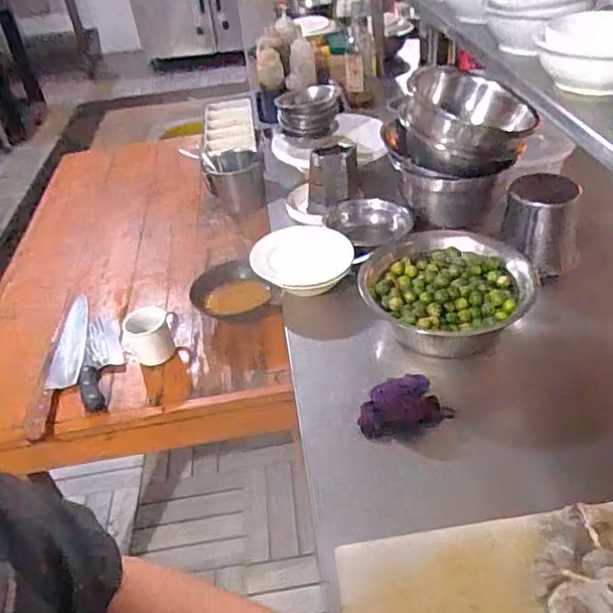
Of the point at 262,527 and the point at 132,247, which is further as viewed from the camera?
the point at 262,527

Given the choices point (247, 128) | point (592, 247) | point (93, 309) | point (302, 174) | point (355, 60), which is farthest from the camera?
point (355, 60)

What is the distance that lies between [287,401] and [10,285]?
0.77 m

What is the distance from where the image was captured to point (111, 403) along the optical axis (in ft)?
3.41

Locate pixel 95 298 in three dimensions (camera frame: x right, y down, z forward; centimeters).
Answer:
(-45.5, -1.7, 128.0)

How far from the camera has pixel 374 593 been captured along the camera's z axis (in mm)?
636

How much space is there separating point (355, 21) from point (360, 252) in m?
1.05

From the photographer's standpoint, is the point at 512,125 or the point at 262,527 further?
the point at 262,527

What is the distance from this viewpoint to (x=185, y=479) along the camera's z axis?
1.77 metres

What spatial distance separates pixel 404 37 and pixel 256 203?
0.99m

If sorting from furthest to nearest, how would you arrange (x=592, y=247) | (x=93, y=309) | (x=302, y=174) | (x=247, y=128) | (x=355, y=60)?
(x=355, y=60), (x=247, y=128), (x=302, y=174), (x=93, y=309), (x=592, y=247)

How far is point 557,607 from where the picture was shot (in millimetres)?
578

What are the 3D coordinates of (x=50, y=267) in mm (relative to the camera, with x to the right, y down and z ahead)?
(-633, -96, 1478)

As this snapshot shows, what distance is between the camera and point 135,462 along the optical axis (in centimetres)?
186.0

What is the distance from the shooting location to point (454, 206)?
116.1cm

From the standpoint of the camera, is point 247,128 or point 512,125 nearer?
point 512,125

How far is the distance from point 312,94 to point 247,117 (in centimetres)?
34.4

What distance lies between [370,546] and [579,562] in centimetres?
22.7

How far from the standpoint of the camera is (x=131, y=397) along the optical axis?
1.04 metres

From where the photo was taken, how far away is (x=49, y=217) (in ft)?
5.23

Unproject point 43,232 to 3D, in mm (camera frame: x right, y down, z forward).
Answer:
(-685, -194, 1560)

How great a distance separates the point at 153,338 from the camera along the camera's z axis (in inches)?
41.69

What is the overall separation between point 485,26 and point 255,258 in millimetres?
632
